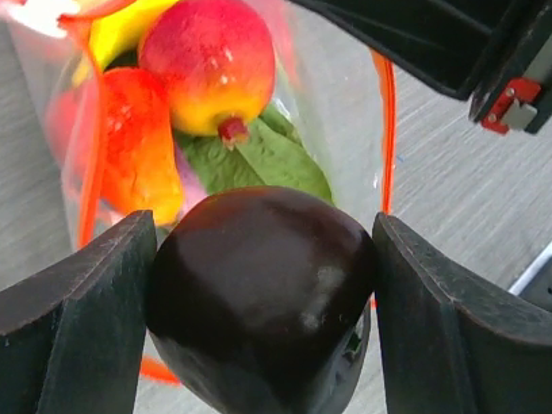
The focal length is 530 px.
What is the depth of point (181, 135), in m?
0.282
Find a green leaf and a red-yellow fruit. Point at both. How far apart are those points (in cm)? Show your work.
Green leaf: at (264, 160), depth ≈ 28.7 cm
Red-yellow fruit: at (210, 57), depth ≈ 26.1 cm
Offset across the image ≈ 5.7 cm
Depth offset = 28.7 - 26.1 = 2.6 cm
Straight-line distance = sqrt(offset across the image^2 + depth offset^2) = sqrt(5.7^2 + 2.6^2) = 6.3 cm
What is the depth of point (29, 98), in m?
0.347
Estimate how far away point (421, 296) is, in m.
0.097
